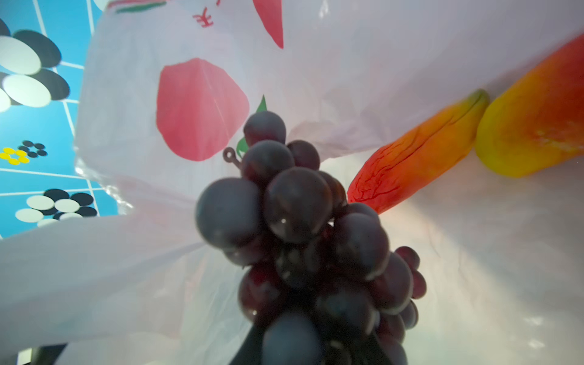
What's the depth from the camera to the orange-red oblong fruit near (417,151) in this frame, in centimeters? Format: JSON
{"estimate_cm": 13.9}

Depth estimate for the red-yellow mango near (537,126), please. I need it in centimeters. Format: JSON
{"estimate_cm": 9.5}

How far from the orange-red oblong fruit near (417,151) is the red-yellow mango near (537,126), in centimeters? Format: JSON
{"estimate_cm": 5.5}

